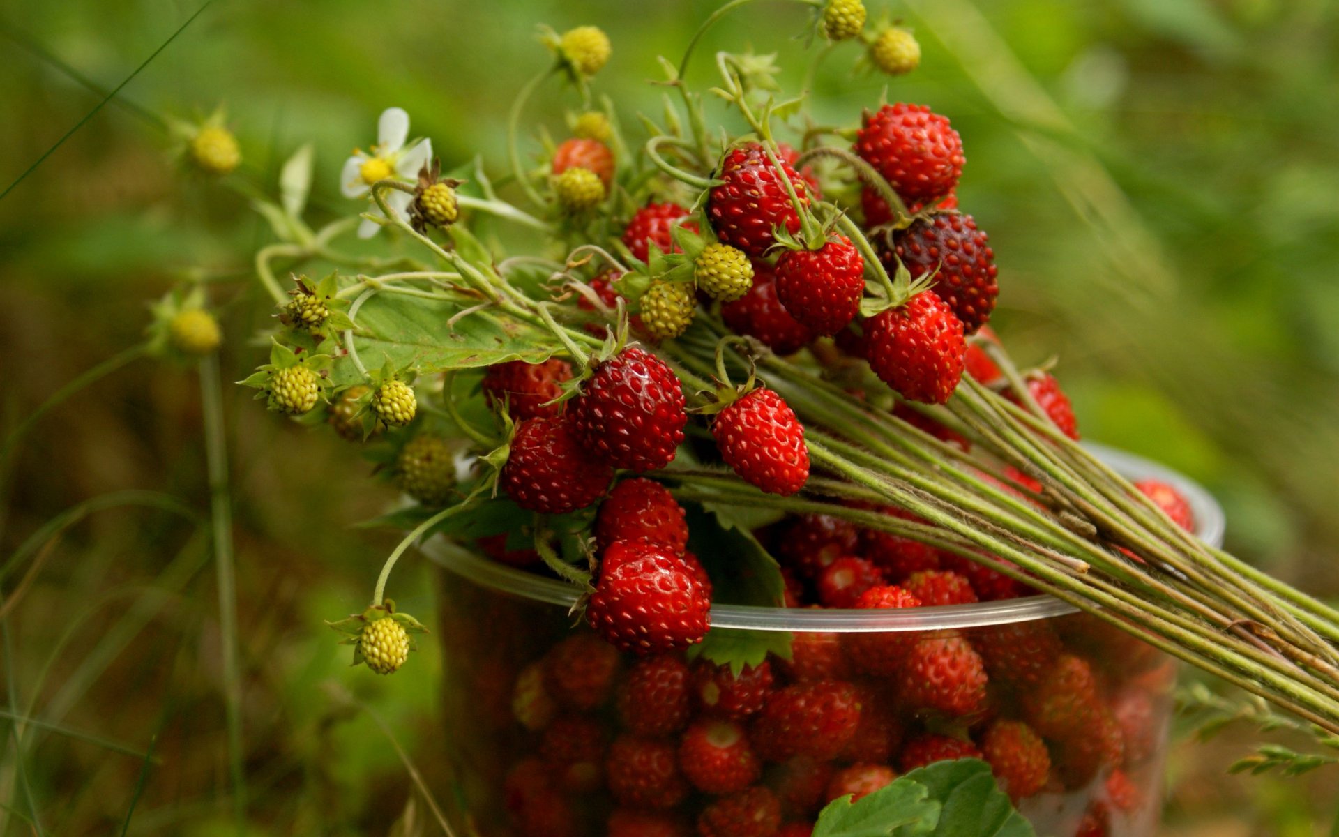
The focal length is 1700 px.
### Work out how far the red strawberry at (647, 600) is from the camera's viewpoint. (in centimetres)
around 17.9cm

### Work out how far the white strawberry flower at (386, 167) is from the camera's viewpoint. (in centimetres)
around 21.1cm

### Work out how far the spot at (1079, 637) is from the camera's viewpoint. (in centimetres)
around 20.1cm

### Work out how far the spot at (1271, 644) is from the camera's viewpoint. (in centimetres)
around 19.5cm

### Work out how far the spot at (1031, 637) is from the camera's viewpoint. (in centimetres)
around 19.7cm

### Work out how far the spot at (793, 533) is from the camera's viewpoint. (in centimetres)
around 20.8cm

